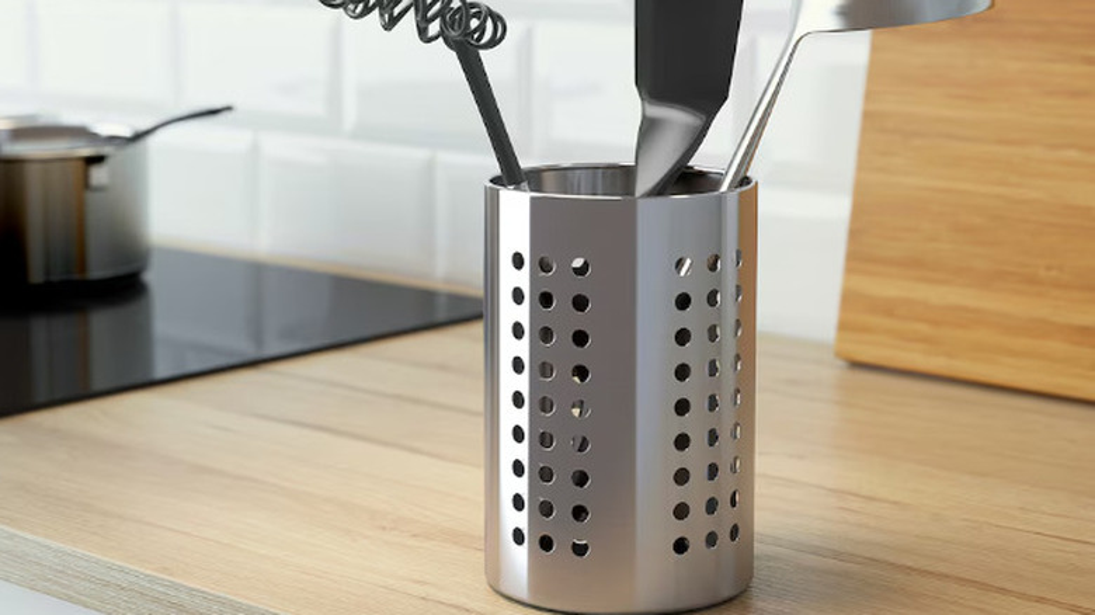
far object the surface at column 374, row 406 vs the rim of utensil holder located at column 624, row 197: The surface at column 374, row 406
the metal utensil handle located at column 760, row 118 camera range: 115 cm
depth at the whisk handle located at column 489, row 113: 113 cm
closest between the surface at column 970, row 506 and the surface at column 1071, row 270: The surface at column 970, row 506
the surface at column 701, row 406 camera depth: 112 cm
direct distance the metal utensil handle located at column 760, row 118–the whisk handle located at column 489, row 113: 12 cm
